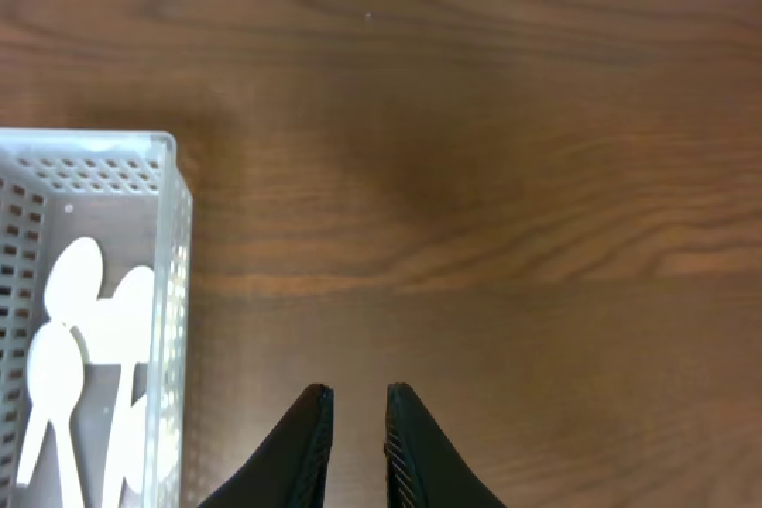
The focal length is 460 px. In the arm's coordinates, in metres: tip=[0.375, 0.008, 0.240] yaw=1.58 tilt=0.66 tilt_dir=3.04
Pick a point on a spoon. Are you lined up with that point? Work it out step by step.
Spoon: at (55, 371)
Spot straight below the gripper: (328, 374)
Gap right in the picture ~ -0.187 m
Gap up in the picture ~ 0.001 m
Picture right, in the arm's axes = (cos(yaw), sin(yaw)) = (cos(1.58), sin(1.58)) = (-0.009, 1.000)
Picture up, in the arm's axes = (-sin(yaw), cos(yaw)) = (-1.000, -0.009)
Move = gap right * picture right + gap up * picture up = -0.187 * (-0.009, 1.000) + 0.001 * (-1.000, -0.009) = (0.001, -0.187) m
Target = tip + move = (0.375, 0.008) + (0.001, -0.187) = (0.376, -0.179) m
Length of the move = sqrt(0.001**2 + (-0.187)**2) = 0.187 m
Lined up (within 0.02 m)? 0.187 >= 0.02, so no
